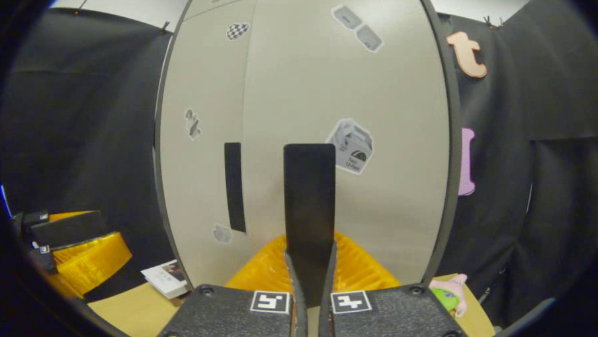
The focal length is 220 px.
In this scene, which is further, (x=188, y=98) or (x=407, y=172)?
(x=188, y=98)

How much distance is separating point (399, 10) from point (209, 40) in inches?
13.41

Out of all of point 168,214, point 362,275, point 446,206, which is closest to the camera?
point 362,275

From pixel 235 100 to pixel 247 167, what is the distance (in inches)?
4.70

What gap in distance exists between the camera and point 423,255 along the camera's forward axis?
0.810ft

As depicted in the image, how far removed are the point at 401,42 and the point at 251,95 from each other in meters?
0.232

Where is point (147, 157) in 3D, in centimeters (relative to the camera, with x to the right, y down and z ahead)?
(-72.3, -3.9, 82.4)

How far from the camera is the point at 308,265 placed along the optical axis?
0.117 meters

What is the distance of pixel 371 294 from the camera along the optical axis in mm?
65

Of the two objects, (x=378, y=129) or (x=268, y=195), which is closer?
(x=378, y=129)

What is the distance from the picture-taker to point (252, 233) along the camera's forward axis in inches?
12.61

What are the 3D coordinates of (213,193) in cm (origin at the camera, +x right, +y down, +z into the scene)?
(-14.6, 5.0, 33.9)

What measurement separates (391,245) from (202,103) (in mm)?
390

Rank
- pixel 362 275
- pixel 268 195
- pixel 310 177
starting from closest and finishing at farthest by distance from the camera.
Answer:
pixel 362 275 < pixel 310 177 < pixel 268 195

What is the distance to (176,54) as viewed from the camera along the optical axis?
32.9cm

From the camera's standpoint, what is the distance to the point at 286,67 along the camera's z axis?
266 mm

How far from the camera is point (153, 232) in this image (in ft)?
2.723

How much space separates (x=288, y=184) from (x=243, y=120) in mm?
215

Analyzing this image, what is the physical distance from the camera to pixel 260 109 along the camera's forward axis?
0.940 feet

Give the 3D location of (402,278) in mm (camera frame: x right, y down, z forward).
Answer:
(155, 198, 259)

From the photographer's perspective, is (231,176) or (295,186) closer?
(295,186)

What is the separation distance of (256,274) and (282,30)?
34.3 cm

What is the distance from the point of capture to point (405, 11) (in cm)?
19.6
